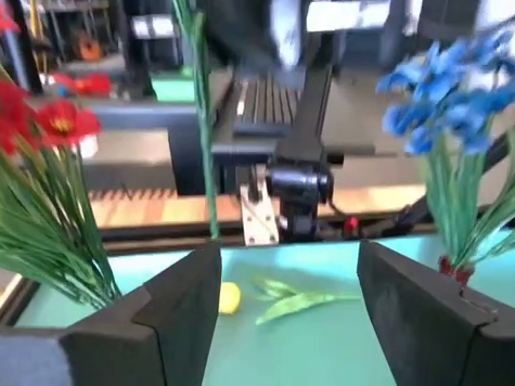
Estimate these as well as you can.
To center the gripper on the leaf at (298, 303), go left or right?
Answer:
Right.
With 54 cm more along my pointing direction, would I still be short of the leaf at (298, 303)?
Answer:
No.
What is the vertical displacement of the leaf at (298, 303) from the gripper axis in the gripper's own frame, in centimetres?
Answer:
Down 21.4 cm.
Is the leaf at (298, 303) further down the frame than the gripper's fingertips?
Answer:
Yes.
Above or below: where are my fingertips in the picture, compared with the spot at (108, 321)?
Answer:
Above.
